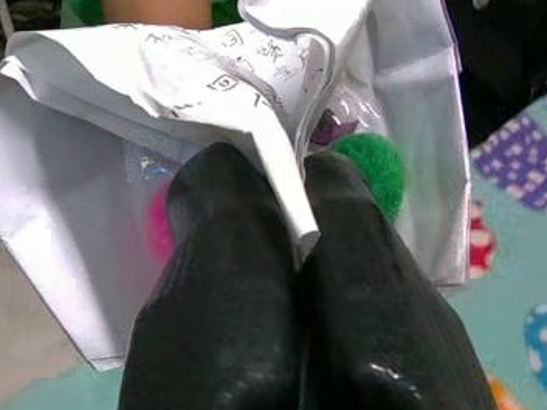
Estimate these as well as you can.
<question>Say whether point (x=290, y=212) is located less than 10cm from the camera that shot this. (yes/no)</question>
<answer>Yes.</answer>
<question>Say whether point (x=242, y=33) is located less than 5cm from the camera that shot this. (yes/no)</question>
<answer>No.</answer>
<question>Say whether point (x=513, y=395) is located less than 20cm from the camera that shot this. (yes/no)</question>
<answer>No.</answer>
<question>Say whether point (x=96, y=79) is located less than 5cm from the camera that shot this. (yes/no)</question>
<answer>No.</answer>
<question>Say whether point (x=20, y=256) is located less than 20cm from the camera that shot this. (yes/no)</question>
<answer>Yes.</answer>
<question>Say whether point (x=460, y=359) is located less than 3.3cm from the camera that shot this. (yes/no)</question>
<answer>No.</answer>
